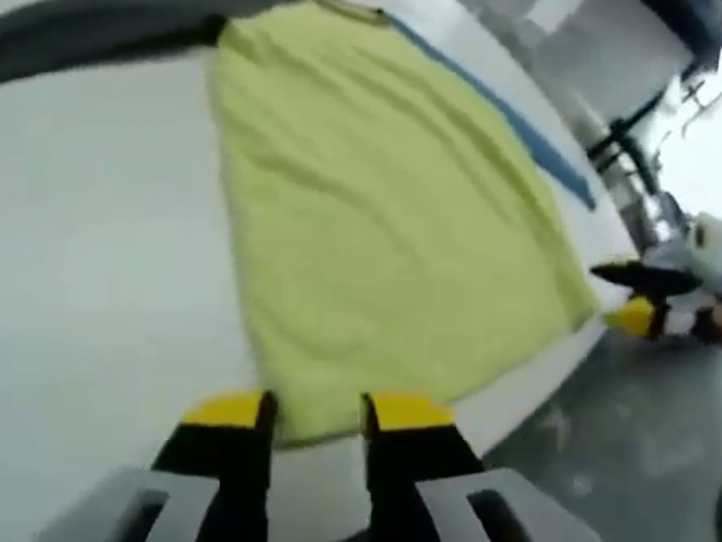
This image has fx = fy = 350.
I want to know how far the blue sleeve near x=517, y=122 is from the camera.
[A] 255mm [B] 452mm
[B] 452mm

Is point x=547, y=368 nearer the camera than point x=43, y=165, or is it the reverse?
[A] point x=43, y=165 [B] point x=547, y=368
[A] point x=43, y=165

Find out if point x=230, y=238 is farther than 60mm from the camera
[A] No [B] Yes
[B] Yes

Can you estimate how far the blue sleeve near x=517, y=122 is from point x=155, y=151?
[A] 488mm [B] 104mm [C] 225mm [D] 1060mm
[A] 488mm

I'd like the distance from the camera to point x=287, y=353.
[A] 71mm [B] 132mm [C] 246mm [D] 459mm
[B] 132mm

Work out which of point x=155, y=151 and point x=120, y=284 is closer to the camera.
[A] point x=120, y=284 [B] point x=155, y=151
[A] point x=120, y=284

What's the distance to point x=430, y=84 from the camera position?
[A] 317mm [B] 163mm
[A] 317mm

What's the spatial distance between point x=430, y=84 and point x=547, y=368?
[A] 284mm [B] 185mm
[A] 284mm

